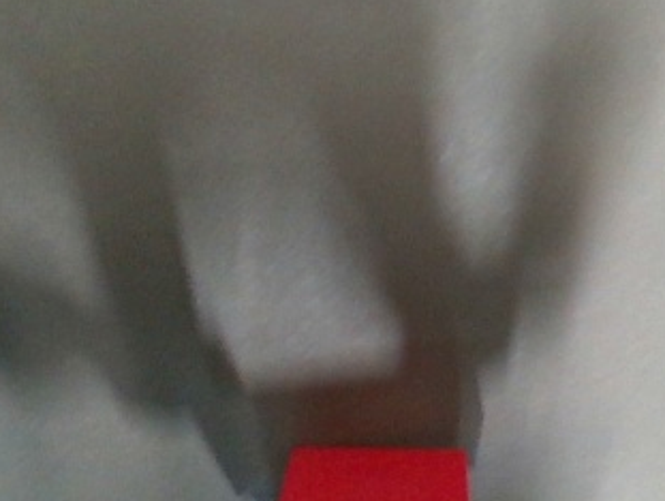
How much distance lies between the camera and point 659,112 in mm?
129

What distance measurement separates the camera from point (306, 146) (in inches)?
5.21

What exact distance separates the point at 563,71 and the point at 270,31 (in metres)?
0.045

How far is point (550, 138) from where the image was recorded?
0.132m

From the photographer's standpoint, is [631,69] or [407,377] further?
[407,377]

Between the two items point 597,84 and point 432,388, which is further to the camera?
point 432,388

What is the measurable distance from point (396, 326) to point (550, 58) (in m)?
0.055

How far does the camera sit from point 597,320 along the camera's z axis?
0.494 feet

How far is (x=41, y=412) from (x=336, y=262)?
0.063 metres

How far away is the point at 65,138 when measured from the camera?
0.431 ft

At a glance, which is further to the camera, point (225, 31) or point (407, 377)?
point (407, 377)

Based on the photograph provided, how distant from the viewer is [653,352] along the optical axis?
0.507ft

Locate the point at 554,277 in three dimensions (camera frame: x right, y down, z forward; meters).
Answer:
(0.040, 0.005, 0.146)

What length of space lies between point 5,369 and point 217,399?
1.47 inches

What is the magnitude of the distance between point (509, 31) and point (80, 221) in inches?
2.92

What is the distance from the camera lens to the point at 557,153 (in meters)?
0.133

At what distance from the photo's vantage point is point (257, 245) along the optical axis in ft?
0.464

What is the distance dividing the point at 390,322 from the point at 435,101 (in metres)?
0.043

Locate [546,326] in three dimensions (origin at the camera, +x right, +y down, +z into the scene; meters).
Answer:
(0.040, 0.014, 0.151)

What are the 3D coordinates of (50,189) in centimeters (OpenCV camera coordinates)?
(-4.4, -0.9, 13.6)

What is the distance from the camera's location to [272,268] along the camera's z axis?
144mm
